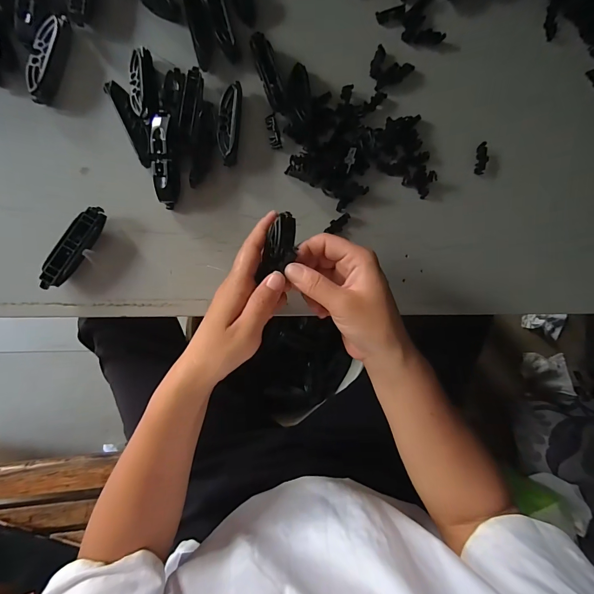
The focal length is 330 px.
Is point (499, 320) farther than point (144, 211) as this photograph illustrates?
Yes

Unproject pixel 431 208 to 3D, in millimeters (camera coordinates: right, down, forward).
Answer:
(145, -95, 360)

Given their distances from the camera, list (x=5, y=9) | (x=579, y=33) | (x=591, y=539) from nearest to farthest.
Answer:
(x=5, y=9)
(x=579, y=33)
(x=591, y=539)

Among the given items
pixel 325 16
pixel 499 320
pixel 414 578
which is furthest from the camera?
pixel 499 320

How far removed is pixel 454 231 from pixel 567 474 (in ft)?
1.603

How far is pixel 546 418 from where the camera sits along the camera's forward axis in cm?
58.7

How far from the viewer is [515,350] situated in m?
1.001

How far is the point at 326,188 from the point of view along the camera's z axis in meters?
0.341

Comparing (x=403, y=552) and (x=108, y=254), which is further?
(x=108, y=254)

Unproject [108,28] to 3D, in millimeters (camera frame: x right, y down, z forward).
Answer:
(-180, -255, 317)

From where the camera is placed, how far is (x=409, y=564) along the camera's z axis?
248 millimetres

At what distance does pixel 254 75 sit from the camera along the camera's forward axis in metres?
0.341

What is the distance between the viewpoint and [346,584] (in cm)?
24.6

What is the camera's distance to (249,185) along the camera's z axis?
1.091 feet

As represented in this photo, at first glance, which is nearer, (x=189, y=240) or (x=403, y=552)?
(x=403, y=552)

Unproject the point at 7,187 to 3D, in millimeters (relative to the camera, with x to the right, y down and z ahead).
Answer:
(-259, -98, 299)

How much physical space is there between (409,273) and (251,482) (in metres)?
0.313

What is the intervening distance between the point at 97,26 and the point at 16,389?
0.846 metres

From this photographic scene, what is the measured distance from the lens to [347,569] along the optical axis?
0.835ft

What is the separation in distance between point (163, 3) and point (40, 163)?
0.631 ft

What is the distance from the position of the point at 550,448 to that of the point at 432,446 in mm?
435

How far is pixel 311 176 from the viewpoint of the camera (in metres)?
0.339

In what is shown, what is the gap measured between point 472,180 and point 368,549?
36.9 centimetres
